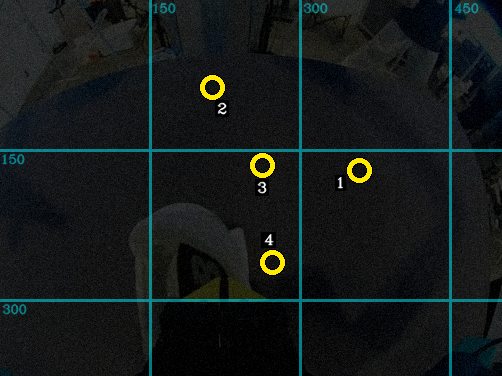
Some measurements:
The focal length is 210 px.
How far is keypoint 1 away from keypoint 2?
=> 233 mm
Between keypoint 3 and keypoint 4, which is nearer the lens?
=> keypoint 4
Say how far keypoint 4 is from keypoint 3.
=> 107 mm
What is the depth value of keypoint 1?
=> 251 mm
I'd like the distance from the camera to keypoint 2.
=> 270 mm
